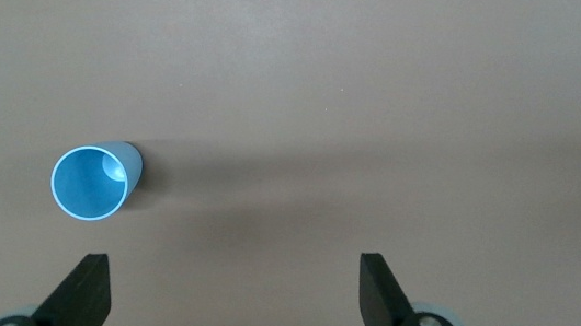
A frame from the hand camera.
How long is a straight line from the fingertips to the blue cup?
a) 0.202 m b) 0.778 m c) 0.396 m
c
